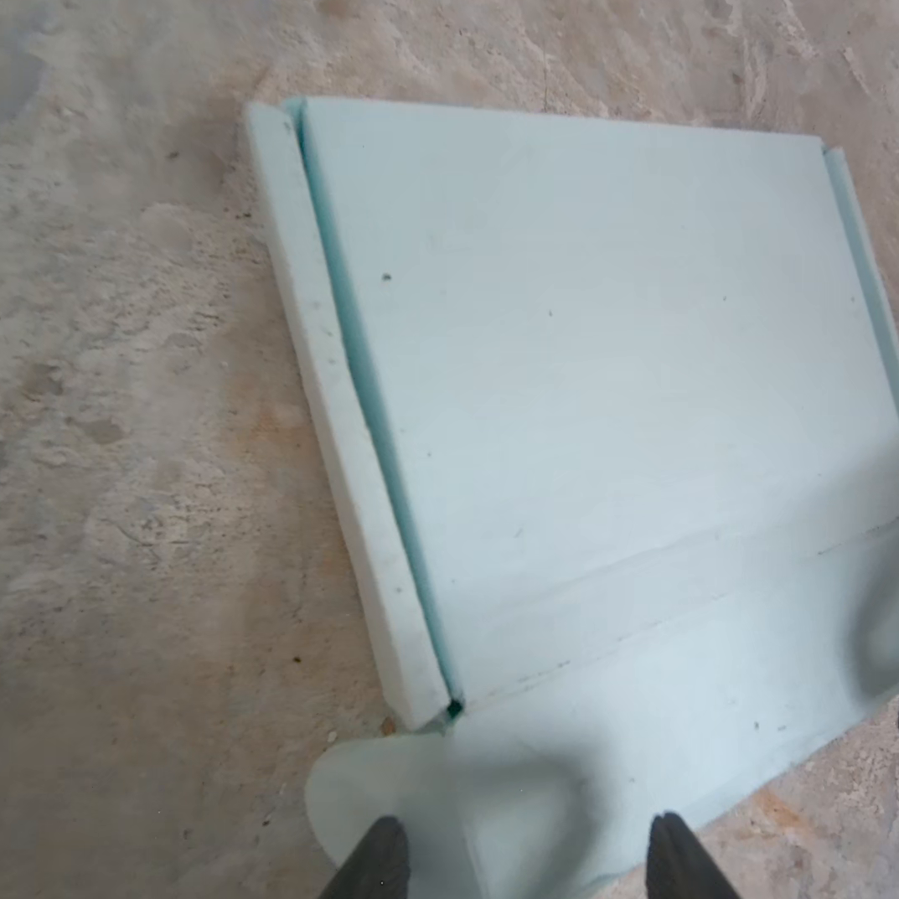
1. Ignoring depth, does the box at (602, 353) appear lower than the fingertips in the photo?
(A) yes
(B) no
(B) no
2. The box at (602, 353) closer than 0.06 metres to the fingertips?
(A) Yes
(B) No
(B) No
